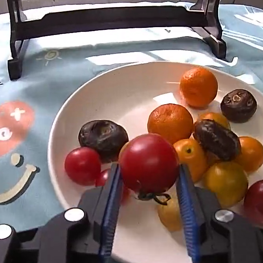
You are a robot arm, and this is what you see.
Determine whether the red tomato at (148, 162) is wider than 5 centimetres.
Nope
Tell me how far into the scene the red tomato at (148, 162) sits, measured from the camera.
About 0.109 metres
